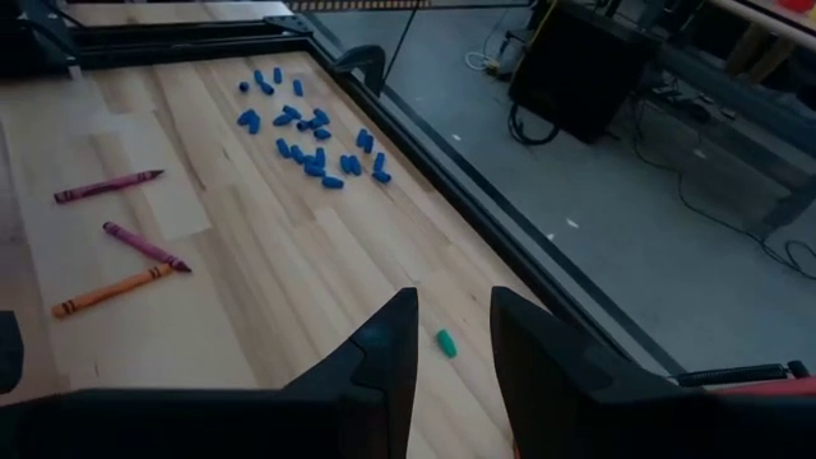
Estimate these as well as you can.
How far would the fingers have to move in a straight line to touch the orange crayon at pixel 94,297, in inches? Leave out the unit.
13.4

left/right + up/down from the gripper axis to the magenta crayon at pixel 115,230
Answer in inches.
left: 10.9, down: 2.9

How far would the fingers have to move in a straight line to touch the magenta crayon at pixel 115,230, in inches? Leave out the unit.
14.9

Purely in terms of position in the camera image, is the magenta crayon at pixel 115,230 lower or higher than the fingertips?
higher

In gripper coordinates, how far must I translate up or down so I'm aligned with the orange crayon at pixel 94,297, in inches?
down: 4.2

